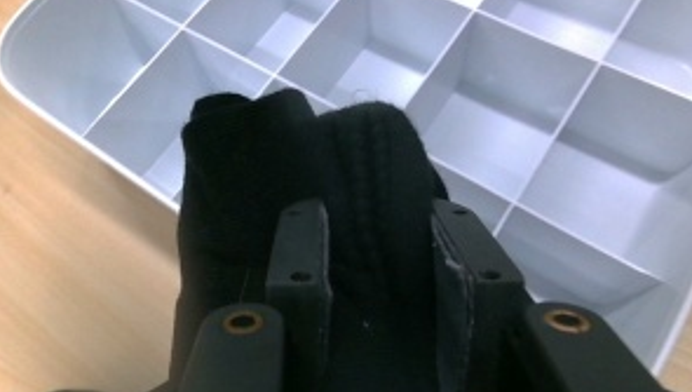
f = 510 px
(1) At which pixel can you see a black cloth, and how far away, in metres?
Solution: (x=301, y=186), 0.103 m
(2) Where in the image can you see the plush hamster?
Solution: No plush hamster in this image.
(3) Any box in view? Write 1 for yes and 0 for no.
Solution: 1
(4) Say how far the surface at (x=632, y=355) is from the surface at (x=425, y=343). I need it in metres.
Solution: 0.036
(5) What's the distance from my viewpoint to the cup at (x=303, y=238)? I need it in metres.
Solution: Not in this picture.
